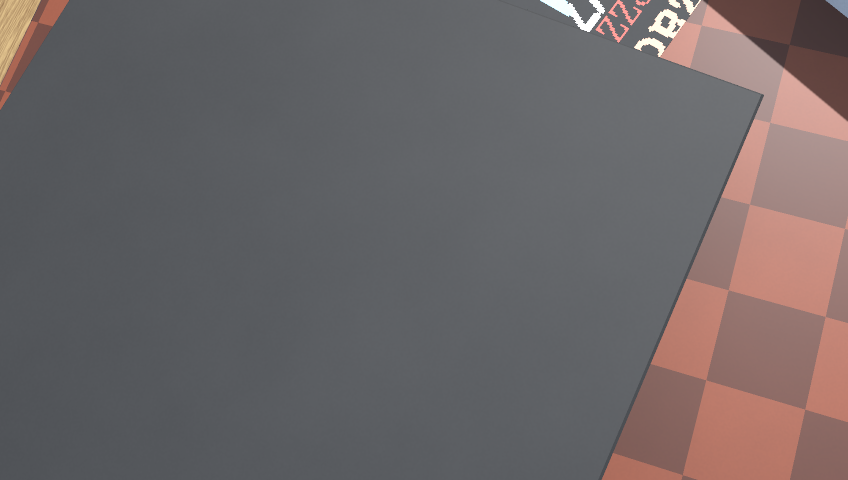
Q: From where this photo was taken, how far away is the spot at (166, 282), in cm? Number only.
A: 25.8
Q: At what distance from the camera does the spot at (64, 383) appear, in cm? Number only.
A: 25.3
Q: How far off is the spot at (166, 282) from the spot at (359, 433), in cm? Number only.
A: 6.9
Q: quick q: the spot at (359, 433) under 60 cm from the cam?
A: Yes
